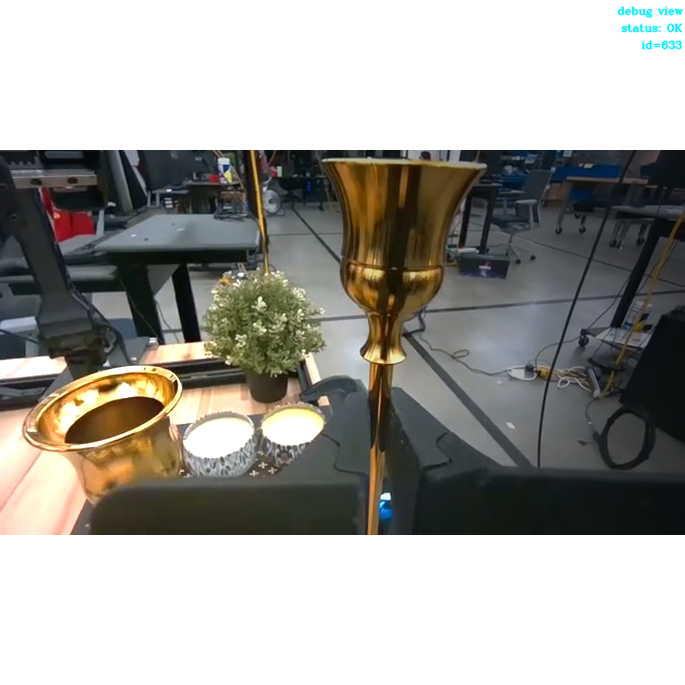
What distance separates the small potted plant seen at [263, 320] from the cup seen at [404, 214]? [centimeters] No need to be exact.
44 cm
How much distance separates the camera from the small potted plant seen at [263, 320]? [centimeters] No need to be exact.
51 cm
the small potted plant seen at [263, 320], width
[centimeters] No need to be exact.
18 cm
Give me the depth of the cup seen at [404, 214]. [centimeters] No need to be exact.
8 cm
